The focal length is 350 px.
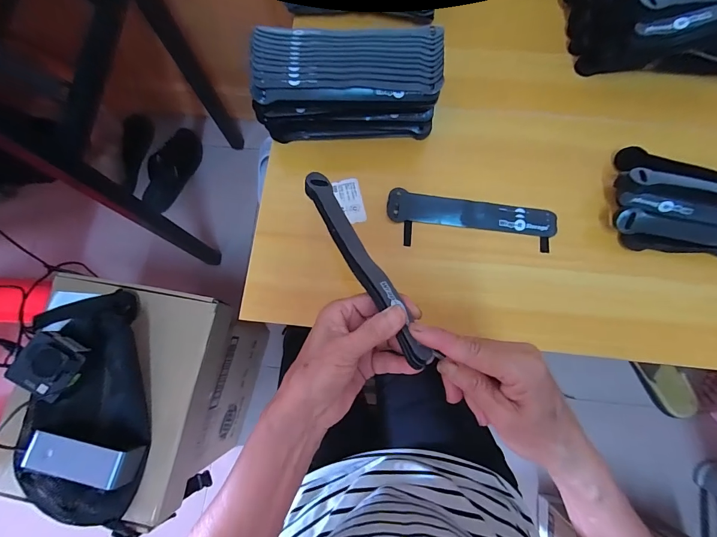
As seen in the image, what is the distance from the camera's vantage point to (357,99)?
38.7 centimetres

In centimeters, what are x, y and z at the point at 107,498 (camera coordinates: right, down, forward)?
(-32.9, 30.1, 45.9)

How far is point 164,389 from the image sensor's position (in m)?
0.534

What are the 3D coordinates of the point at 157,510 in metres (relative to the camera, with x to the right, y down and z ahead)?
(-0.277, 0.335, 0.484)

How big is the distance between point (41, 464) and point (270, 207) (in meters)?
0.436

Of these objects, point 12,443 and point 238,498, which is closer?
point 238,498

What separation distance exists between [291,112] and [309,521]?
1.455 feet

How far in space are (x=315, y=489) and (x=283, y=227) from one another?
12.43 inches

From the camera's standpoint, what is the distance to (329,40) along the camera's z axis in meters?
0.378

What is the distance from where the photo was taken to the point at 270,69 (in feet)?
1.223

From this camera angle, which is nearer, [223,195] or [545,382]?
[545,382]

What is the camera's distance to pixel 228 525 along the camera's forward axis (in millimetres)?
259

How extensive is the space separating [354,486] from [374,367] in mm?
188

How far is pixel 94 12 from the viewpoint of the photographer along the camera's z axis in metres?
0.495

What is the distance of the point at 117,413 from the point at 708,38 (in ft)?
2.838

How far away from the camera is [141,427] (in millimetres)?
501

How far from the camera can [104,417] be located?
504mm

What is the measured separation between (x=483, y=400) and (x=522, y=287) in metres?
0.219

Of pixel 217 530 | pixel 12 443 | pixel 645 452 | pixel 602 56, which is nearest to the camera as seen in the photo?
pixel 217 530

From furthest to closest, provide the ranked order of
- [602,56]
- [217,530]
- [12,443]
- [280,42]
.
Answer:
[12,443] → [602,56] → [280,42] → [217,530]

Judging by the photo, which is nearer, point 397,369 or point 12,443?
point 397,369

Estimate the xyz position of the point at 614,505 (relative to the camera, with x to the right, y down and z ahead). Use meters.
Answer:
(0.174, 0.161, 0.238)

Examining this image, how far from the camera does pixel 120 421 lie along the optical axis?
49.9cm
